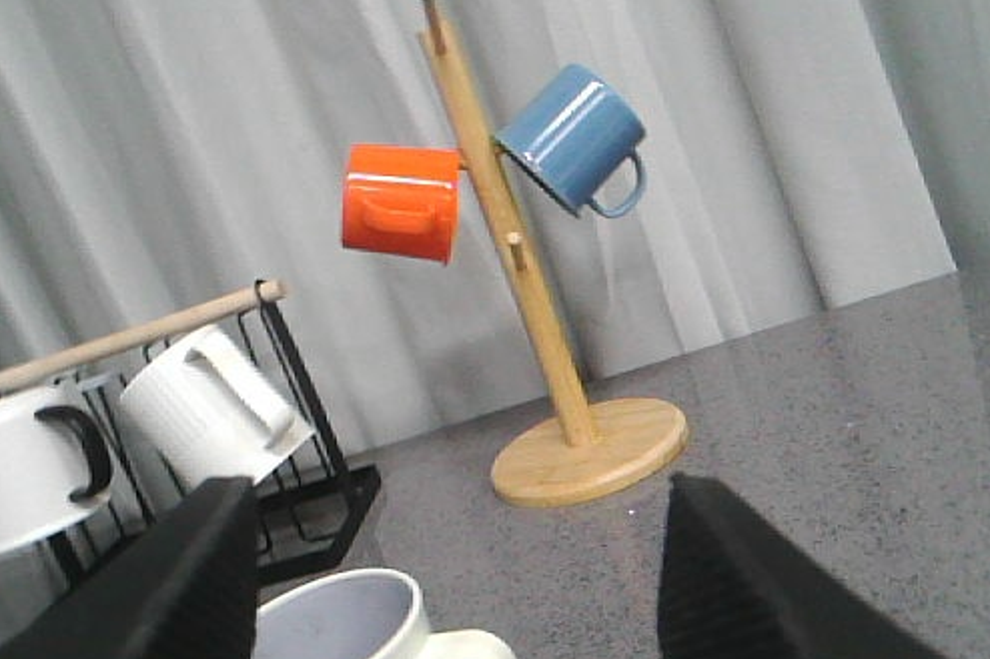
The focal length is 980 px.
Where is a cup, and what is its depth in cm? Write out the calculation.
Location: (576, 133)
Endpoints: (545, 190), (628, 106)
Size in pixels = sqrt((628 - 545)**2 + (190 - 106)**2) = 118 px
True size ~ 7.1 cm
Depth = focal length * true size / size in pixels = 980 * 7.1 / 118 = 59.0 cm
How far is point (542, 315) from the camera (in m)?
0.638
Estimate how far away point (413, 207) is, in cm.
59.9
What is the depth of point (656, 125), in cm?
76.1
